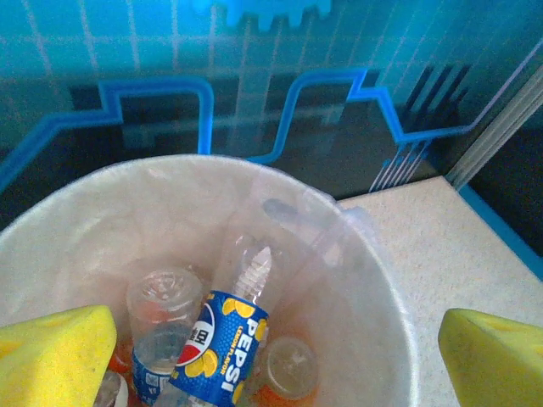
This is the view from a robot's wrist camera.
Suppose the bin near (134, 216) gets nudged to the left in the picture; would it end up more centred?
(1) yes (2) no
2
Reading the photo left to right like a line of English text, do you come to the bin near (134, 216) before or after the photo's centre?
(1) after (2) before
2
